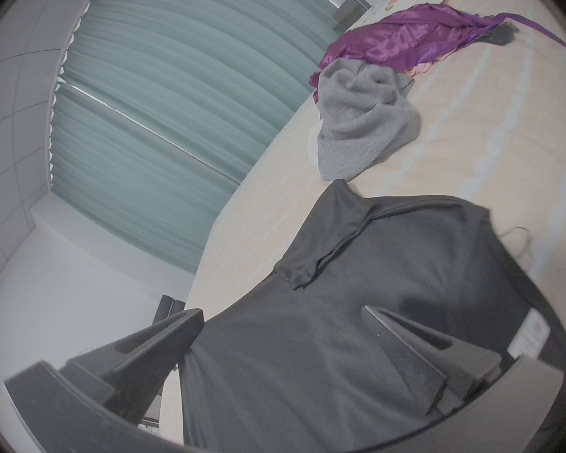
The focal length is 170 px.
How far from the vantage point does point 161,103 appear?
1.034 meters

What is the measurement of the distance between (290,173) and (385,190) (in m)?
0.311

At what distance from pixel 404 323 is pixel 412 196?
4.74 inches

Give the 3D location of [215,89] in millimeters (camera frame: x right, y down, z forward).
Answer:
(-507, -1038, 1043)

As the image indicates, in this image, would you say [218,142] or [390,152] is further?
[218,142]

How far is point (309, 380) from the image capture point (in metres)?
0.131

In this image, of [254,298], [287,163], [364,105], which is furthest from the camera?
[287,163]

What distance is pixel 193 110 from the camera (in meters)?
1.117

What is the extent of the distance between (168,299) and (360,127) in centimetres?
253.5

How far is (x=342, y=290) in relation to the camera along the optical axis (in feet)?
0.526

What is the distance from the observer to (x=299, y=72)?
103.5 centimetres

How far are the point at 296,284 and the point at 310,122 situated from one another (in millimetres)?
564

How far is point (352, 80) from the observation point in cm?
17.7

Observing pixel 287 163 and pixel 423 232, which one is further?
pixel 287 163

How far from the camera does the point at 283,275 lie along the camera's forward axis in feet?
0.773

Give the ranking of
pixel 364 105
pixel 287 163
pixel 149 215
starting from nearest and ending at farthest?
1. pixel 364 105
2. pixel 287 163
3. pixel 149 215

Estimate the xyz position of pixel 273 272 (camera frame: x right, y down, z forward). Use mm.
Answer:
(-15, 73, 273)

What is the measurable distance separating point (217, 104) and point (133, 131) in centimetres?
83.6

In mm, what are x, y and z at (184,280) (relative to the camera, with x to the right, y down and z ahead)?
(-1394, 762, 2192)

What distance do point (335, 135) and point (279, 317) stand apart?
25.6cm

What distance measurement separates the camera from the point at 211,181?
1.522 meters

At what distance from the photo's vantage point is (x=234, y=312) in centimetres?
30.7

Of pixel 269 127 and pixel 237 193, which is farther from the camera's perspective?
pixel 269 127
